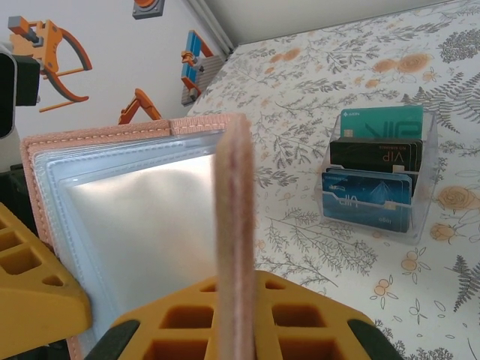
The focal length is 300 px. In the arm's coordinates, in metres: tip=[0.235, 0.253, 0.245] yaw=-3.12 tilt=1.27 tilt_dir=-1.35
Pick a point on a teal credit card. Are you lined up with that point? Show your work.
Teal credit card: pixel (395, 121)
Going straight down, the gripper lands: below the image
Gap right in the image ≈ 0.085 m
Gap up in the image ≈ 0.214 m
Image right, in the arm's axes = (cos(yaw), sin(yaw)) = (cos(-3.12), sin(-3.12)) = (-1.000, -0.022)
Image up, in the arm's axes = (-sin(yaw), cos(yaw)) = (0.022, -1.000)
Move = gap right * image right + gap up * image up = 0.085 * (-1.000, -0.022) + 0.214 * (0.022, -1.000) = (-0.080, -0.216) m
New position = tip + move = (0.235, 0.253) + (-0.080, -0.216) = (0.155, 0.037) m
Length of the move = sqrt((-0.080)^2 + (-0.216)^2) = 0.230 m
Lined up (within 0.02 m)? 0.230 >= 0.02, so no
